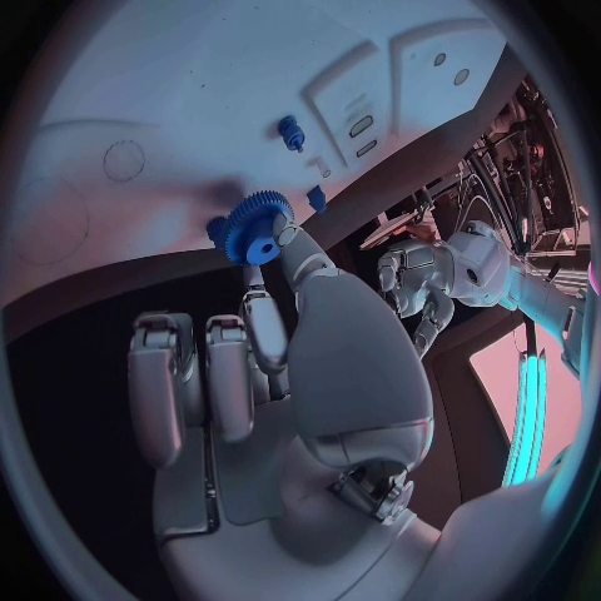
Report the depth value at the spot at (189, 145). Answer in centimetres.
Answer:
roughly 7.0 cm
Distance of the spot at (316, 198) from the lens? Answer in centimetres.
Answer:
roughly 19.1 cm
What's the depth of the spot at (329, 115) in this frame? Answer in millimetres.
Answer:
roughly 90 mm
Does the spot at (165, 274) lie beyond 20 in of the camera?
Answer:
no
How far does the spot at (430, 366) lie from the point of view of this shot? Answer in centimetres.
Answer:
roughly 184.3 cm
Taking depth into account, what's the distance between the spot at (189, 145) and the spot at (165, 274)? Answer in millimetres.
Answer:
roughly 167 mm
